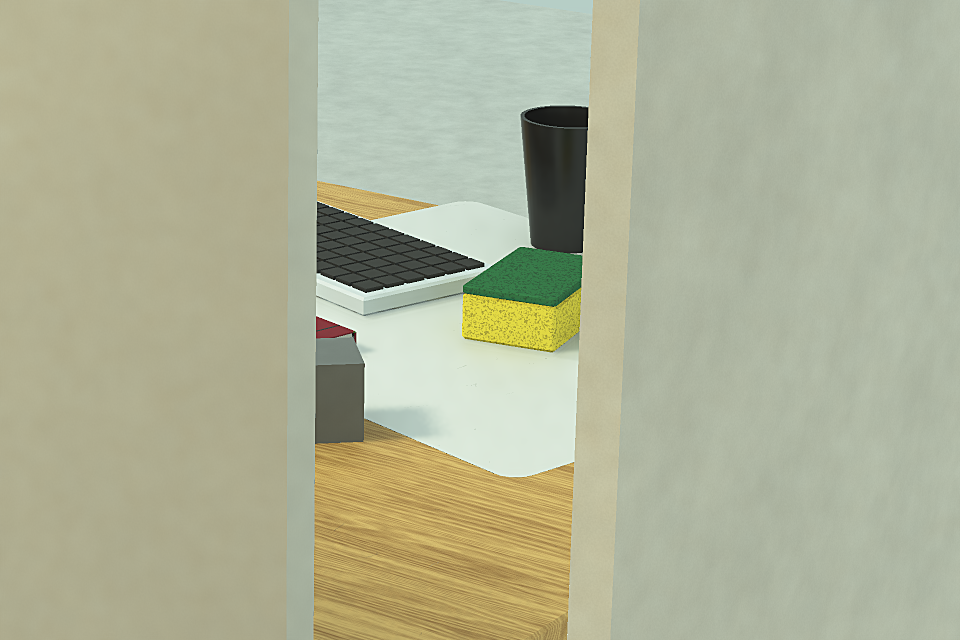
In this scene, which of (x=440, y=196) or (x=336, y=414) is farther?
(x=440, y=196)

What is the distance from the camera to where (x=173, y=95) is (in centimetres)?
109.7

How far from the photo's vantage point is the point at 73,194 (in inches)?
44.97

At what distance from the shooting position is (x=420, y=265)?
191.5 centimetres

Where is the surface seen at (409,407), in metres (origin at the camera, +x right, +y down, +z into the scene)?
(-0.045, 0.056, 1.675)

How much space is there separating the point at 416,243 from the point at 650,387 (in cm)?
95.1

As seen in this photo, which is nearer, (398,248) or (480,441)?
(480,441)

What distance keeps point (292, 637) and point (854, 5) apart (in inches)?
14.48

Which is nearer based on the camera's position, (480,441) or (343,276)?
(480,441)

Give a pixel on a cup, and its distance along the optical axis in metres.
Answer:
(555, 175), 1.989 metres

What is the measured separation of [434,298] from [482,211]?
0.808 feet

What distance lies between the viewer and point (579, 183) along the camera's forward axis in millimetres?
1991

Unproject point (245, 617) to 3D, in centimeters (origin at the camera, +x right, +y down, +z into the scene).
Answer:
(-10.3, 13.1, 114.9)

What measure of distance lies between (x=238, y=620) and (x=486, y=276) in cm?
69.5

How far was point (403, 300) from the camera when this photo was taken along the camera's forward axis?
1.870 meters

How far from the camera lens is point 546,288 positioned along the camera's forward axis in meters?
1.795

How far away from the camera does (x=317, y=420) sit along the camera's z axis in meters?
1.604

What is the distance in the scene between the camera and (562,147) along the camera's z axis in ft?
6.490
